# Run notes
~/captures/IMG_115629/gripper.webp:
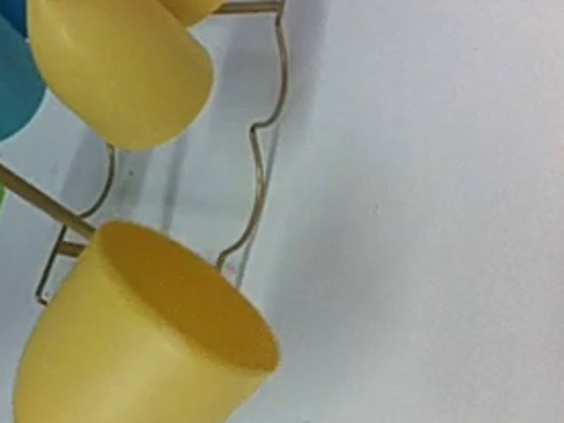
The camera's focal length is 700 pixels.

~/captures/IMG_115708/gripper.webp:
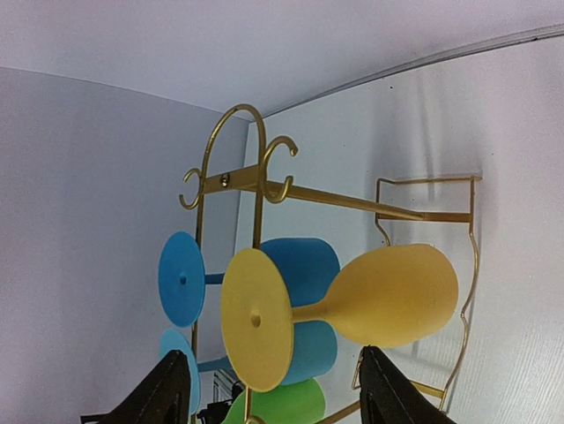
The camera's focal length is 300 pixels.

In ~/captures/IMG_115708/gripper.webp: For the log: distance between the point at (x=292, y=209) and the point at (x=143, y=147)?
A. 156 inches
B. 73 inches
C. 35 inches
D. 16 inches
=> D
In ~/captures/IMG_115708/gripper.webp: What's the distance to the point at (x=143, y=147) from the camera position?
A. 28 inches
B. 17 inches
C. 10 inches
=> A
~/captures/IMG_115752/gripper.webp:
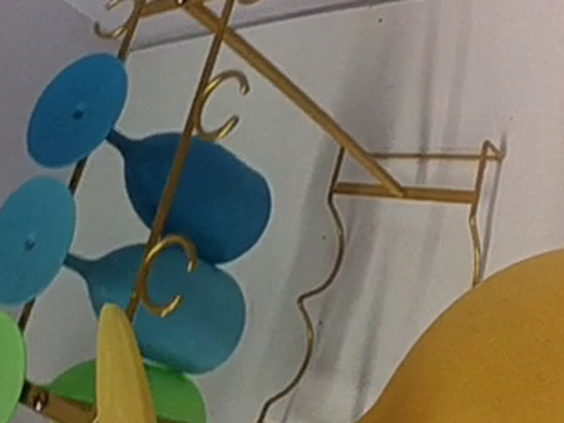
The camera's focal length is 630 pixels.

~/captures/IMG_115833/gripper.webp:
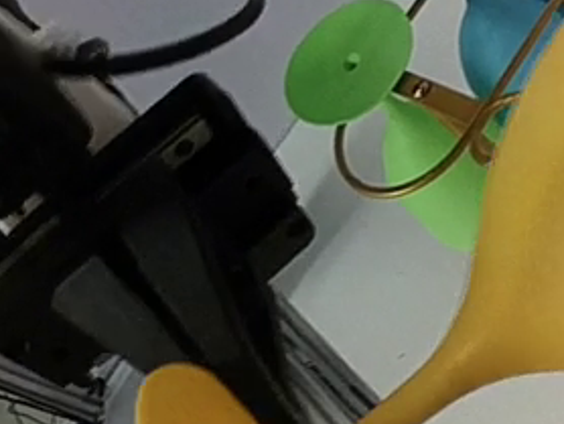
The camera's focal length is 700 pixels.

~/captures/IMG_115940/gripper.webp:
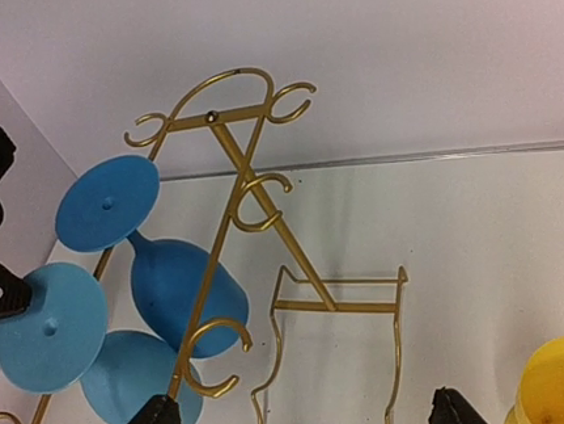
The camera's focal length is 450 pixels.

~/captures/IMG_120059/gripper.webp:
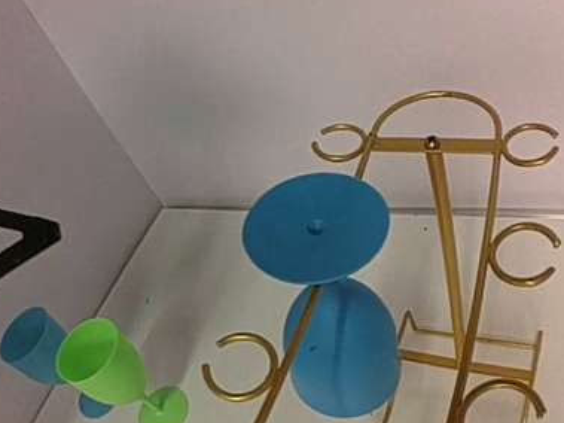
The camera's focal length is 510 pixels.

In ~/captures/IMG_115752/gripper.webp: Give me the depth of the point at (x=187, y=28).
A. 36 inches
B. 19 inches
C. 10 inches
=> A
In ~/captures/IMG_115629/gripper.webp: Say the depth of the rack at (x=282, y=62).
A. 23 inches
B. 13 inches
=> A
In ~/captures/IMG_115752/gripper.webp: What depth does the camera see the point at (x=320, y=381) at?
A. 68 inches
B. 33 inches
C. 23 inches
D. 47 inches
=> C
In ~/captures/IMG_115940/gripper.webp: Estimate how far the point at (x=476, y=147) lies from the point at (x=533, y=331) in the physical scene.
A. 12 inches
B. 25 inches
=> A
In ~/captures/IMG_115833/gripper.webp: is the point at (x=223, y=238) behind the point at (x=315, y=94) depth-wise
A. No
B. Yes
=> A
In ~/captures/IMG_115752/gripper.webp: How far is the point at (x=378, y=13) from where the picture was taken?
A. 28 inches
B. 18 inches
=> A
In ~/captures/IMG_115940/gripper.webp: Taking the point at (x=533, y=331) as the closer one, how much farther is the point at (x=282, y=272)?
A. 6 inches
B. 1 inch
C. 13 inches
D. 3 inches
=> A
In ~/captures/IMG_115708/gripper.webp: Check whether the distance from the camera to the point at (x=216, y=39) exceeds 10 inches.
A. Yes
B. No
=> A
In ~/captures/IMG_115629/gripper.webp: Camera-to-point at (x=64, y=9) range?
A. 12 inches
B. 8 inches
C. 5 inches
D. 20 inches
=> A
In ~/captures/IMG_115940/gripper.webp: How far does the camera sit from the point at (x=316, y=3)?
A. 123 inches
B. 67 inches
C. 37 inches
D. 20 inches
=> D
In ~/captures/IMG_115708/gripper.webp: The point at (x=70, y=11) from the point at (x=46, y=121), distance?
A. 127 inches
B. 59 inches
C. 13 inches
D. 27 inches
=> C
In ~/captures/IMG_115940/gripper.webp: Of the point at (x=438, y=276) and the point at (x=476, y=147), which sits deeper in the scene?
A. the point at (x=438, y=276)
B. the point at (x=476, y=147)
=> B
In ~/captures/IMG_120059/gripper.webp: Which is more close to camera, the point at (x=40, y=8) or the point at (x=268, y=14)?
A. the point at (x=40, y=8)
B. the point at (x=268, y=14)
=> B
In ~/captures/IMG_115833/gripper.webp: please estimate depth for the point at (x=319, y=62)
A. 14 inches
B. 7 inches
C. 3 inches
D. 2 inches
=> A
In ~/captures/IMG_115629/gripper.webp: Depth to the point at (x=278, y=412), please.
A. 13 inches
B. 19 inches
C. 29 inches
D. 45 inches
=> B
